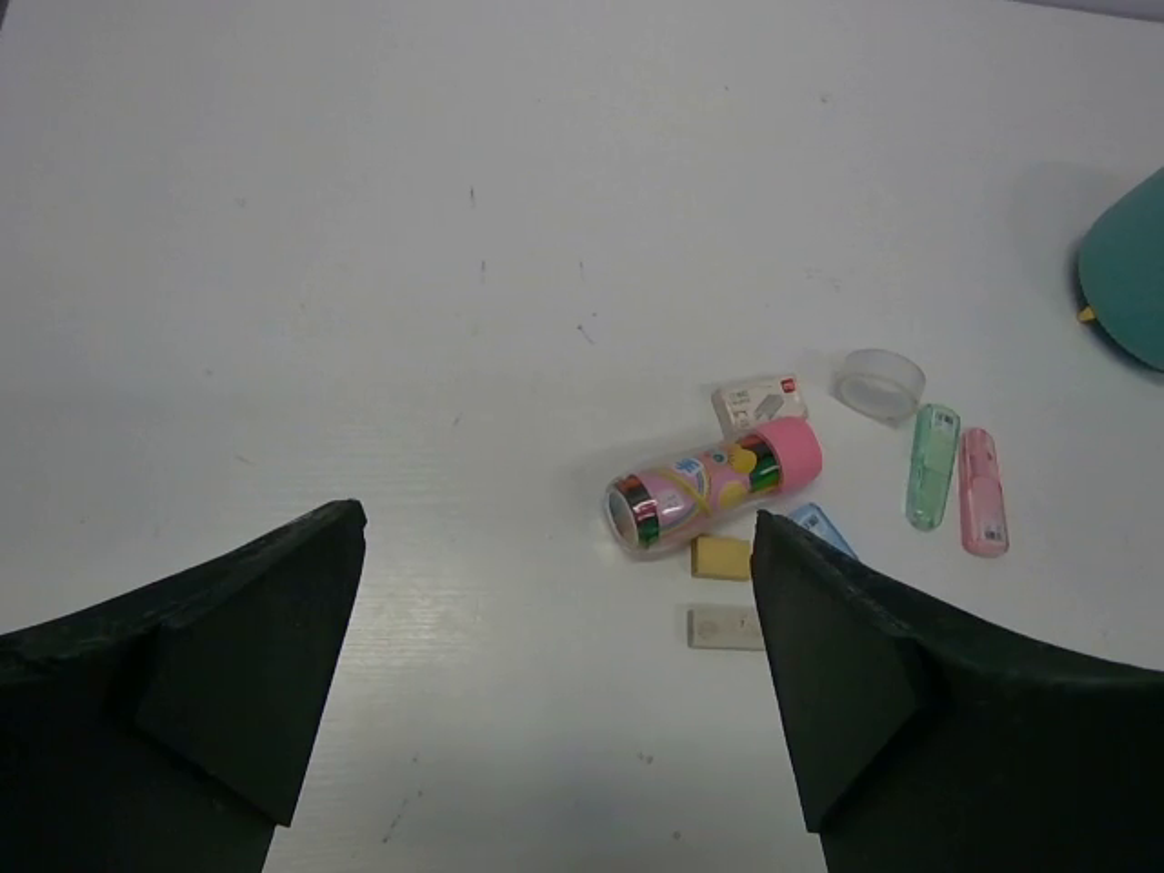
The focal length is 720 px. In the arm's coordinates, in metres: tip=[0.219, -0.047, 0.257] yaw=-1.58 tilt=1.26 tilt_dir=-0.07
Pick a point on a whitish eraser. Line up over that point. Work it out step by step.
Whitish eraser: pixel (746, 404)
Where the gripper would land: (480, 640)
Error right in the image ≈ 0.153 m
Error up in the image ≈ 0.142 m
Image right, in the arm's axes = (cos(yaw), sin(yaw)) = (cos(-1.58), sin(-1.58)) = (-0.009, -1.000)
Image up, in the arm's axes = (-sin(yaw), cos(yaw)) = (1.000, -0.009)
Move = error right · image right + error up · image up = 0.153 · (-0.009, -1.000) + 0.142 · (1.000, -0.009) = (0.141, -0.154) m
New position = tip + move = (0.219, -0.047) + (0.141, -0.154) = (0.360, -0.201) m
Length of the move = √(0.141² + (-0.154)²) = 0.209 m
Already lined up (within 0.02 m)? 0.209 ≥ 0.02, so no
